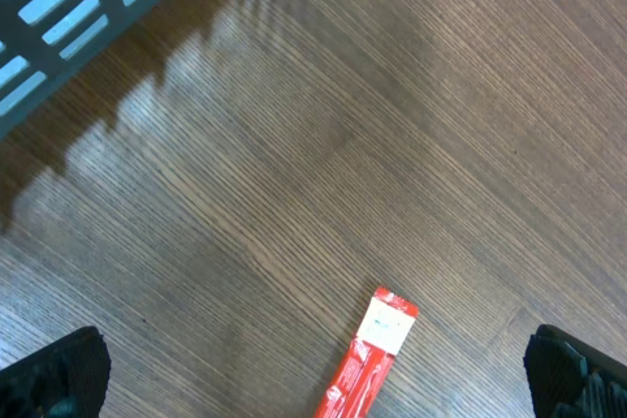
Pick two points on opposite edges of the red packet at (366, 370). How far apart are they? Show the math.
Real size ~ 2.8 cm
Opposite edges: (344, 359), (384, 379)
Apparent size = sqrt((384 - 344)**2 + (379 - 359)**2) = 45 px
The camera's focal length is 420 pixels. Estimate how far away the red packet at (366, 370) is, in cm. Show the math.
Depth = focal length * real size / apparent size = 420 * 2.8 / 45 = 26.1 cm
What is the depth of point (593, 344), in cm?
29.7
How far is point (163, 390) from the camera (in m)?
0.23
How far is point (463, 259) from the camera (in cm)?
27.8
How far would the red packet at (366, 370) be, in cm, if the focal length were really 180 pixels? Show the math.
Depth = focal length * real size / apparent size = 180 * 2.8 / 45 = 11.2 cm
